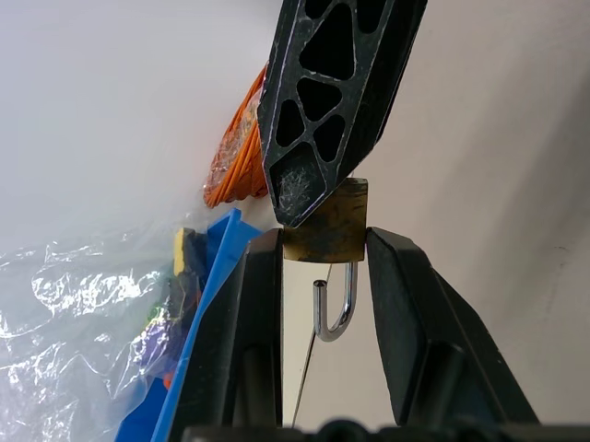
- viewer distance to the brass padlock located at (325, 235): 3.8 inches
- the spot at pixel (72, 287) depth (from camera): 18.6 inches
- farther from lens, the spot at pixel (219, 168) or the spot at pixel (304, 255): the spot at pixel (219, 168)
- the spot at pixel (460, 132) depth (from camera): 8.9 inches
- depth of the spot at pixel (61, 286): 18.6 inches
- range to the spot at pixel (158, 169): 24.8 inches
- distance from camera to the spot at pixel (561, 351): 5.2 inches
